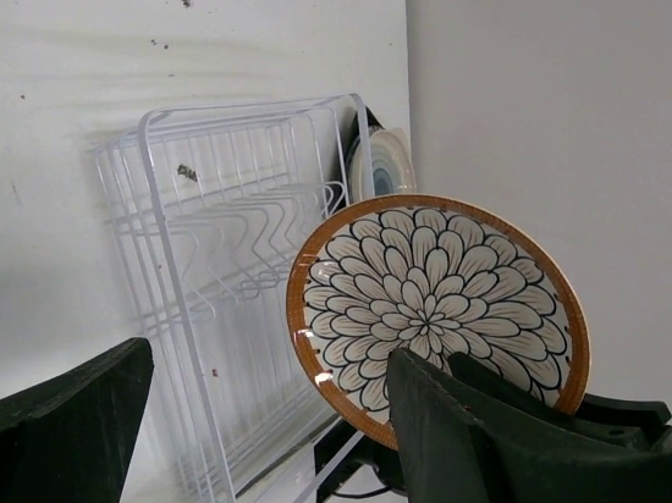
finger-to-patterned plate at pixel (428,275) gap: 8.1 in
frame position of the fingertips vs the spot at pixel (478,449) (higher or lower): higher
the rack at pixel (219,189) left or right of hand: left
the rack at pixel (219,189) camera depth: 20.9 in
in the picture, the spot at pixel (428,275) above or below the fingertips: above
